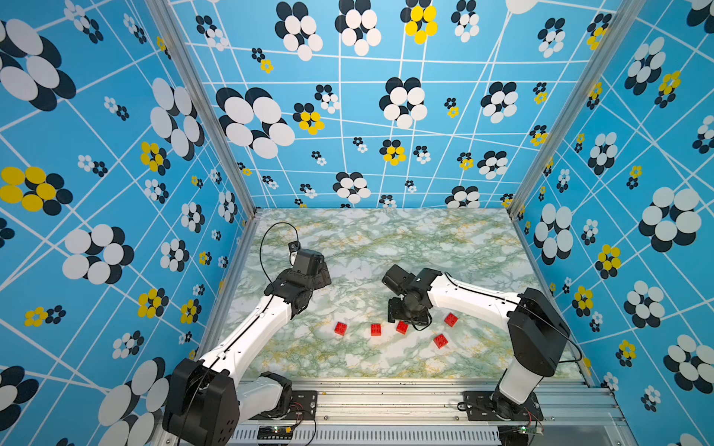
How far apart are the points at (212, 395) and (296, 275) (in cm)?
29.0
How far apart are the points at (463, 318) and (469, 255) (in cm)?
27.4
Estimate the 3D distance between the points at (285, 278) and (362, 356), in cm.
34.1
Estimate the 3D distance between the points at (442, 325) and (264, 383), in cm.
55.7
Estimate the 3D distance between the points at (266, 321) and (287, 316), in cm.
5.4
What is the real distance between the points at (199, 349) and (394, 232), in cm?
81.0
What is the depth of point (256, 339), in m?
0.484
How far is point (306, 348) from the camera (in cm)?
85.5
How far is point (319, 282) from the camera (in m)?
0.774
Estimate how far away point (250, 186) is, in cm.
116.8
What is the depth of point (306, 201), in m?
1.225
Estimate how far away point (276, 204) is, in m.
1.258
